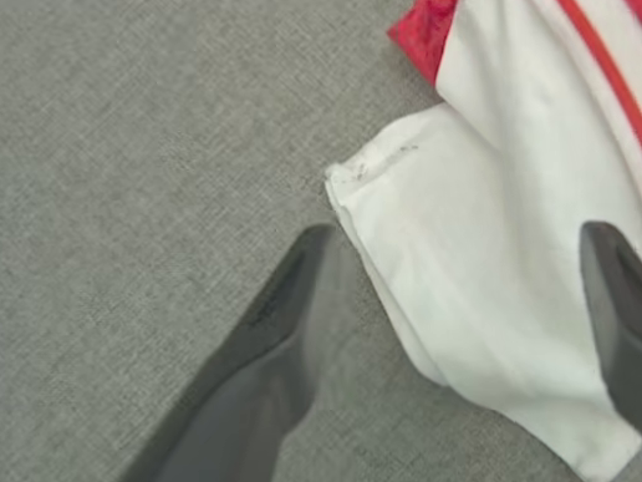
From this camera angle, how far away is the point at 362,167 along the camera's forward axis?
18.0 cm

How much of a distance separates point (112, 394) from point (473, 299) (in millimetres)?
109

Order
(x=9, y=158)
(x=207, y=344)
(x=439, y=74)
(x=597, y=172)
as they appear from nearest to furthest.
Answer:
(x=597, y=172) < (x=439, y=74) < (x=207, y=344) < (x=9, y=158)

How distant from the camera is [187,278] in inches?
7.57

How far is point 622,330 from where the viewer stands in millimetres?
77

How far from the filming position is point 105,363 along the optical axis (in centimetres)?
19.4

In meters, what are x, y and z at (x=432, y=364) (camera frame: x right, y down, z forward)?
(0.030, 0.033, 0.163)

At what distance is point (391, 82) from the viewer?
0.188m

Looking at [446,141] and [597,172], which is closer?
[597,172]

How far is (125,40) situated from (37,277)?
0.263 ft

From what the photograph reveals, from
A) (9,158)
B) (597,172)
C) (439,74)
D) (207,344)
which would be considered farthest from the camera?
(9,158)

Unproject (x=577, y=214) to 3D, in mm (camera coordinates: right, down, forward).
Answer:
(64, -6, 144)

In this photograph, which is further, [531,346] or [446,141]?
[446,141]

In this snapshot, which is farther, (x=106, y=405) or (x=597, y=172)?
(x=106, y=405)

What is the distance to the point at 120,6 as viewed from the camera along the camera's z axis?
0.214 meters

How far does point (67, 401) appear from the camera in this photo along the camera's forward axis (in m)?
0.195

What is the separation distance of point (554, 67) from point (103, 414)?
159mm

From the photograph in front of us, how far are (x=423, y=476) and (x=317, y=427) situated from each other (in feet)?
0.108

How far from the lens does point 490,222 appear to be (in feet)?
0.555

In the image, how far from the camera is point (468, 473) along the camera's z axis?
0.558ft

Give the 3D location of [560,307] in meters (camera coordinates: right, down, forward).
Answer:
(0.061, 0.017, 0.150)

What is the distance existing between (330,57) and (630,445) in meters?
0.145

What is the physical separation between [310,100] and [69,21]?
9.0 centimetres
